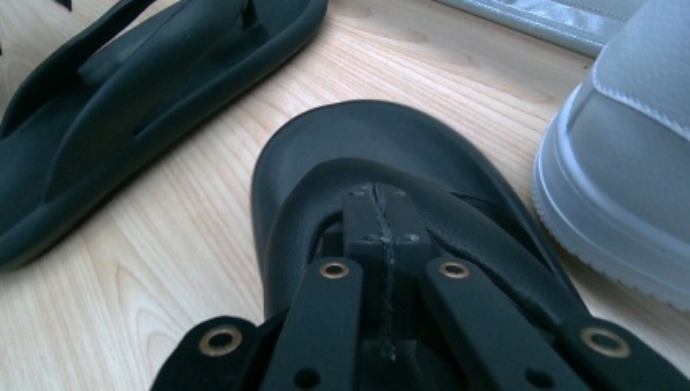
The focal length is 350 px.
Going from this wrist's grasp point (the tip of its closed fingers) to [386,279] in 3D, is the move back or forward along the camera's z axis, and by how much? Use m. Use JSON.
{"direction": "back", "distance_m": 0.030}

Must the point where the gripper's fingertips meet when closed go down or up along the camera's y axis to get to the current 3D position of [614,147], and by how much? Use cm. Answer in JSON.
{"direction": "up", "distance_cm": 2.2}

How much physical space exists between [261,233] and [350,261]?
101mm

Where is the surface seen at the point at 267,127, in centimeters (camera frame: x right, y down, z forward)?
(-4.6, -4.1, 21.4)

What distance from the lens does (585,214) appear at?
4.73 inches

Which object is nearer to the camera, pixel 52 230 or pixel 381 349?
pixel 381 349

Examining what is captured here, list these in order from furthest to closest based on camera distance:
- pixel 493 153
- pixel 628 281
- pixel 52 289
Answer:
pixel 52 289, pixel 493 153, pixel 628 281

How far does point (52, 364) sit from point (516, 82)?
278 millimetres

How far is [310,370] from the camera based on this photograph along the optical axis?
51mm

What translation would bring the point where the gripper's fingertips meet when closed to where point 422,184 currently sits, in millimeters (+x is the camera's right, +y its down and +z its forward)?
(24, -13, 34)

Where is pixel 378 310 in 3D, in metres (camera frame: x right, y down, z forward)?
(0.008, 0.027, 0.083)

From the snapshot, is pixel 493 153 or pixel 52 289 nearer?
pixel 493 153

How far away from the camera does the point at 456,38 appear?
215 millimetres

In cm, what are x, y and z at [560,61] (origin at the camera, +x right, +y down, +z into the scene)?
(11.8, -7.4, 19.1)

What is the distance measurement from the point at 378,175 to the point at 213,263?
9.6cm

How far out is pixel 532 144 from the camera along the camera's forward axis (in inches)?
6.76

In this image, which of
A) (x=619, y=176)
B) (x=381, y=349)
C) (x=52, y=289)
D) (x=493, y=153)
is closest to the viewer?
(x=381, y=349)

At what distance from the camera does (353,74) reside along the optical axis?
0.720 ft

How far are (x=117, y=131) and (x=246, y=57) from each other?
0.083 m

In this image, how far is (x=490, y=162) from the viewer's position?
16.5 centimetres

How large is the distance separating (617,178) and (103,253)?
0.239 meters

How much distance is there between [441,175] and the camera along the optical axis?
163mm

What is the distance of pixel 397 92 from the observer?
20.5cm

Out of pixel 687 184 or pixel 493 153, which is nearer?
pixel 687 184

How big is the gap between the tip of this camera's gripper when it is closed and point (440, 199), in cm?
3.8

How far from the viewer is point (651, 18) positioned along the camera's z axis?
0.304ft

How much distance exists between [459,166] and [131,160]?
17.9 centimetres
